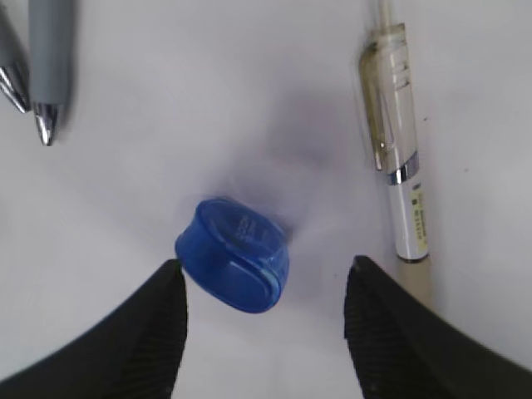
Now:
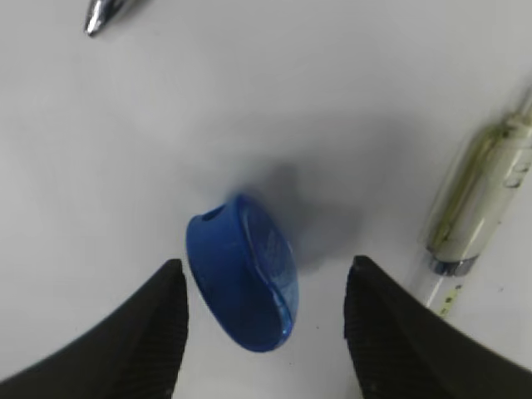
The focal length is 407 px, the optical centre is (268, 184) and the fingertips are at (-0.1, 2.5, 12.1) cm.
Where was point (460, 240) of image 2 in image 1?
[394, 148]
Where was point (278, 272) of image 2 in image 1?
[258, 247]
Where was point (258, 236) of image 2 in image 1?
[232, 225]
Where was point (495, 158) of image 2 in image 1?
[377, 71]
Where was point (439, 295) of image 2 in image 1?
[406, 202]
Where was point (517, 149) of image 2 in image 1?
[388, 55]
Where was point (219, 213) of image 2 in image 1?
[190, 227]
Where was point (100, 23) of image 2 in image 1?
[50, 131]
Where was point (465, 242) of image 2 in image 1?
[399, 147]
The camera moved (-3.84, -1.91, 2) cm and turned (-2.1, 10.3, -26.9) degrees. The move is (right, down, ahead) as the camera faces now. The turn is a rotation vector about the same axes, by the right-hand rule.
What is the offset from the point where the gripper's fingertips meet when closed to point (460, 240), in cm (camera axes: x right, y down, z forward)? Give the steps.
Same point in image 1: (394, 148)
Lens distortion: small
Without the rotation = (394, 148) rotated by (2.1, -10.3, 26.9) degrees = (326, 177)
Disparity in x = 326 - 460 = -134 px
Pixels from centre = 326 - 268 = 58 px
Depth = (focal length * move right - pixels from centre * move ahead) / disparity = (407 * (-3.84) - 58 * 2) / (-134) = (-1562.88 - 116) / (-134) = -1678.88 / (-134) = 12.5 cm
Right of the camera = (x - centre x) * depth / focal length = (460 - 268) * 12.5 / 407 = 5.9 cm
Down from the camera = (y - centre y) * depth / focal length = (240 - 184) * 12.5 / 407 = 1.7 cm
Offset = (right, down, depth) - fingertips = (5.9, 1.7, 12.5) - (-0.1, 2.5, 12.1) = (6.0, -0.8, 0.4) cm
If I closed now, would that point be between the fingertips? no
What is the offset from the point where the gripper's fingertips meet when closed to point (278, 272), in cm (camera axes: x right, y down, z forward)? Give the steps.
Same point in image 1: (258, 247)
Lens distortion: small
Without the rotation = (258, 247) rotated by (2.1, -10.3, 26.9) degrees = (162, 205)
Disparity in x = 162 - 278 = -116 px
Pixels from centre = 162 - 268 = -106 px
Depth = (focal length * move right - pixels from centre * move ahead) / disparity = (407 * (-3.84) - (-106) * 2) / (-116) = (-1562.88 - (-212)) / (-116) = -1350.88 / (-116) = 11.6 cm
Right of the camera = (x - centre x) * depth / focal length = (278 - 268) * 11.6 / 407 = 0.3 cm
Down from the camera = (y - centre y) * depth / focal length = (272 - 184) * 11.6 / 407 = 2.5 cm
Offset = (right, down, depth) - fingertips = (0.3, 2.5, 11.6) - (-0.1, 2.5, 12.1) = (0.4, 0.0, -0.5) cm
If I closed now, would that point be between the fingertips? yes
